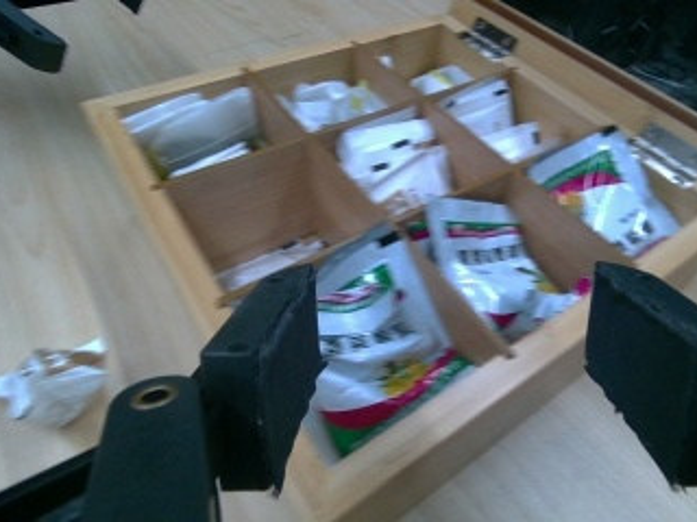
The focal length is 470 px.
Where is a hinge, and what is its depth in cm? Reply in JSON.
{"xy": [669, 155], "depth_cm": 23.9}
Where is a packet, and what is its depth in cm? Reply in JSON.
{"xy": [591, 177], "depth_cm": 24.0}
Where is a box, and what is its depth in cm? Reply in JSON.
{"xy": [225, 212], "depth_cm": 22.3}
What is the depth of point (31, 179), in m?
0.296
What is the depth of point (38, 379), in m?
0.182
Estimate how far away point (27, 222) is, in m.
0.274
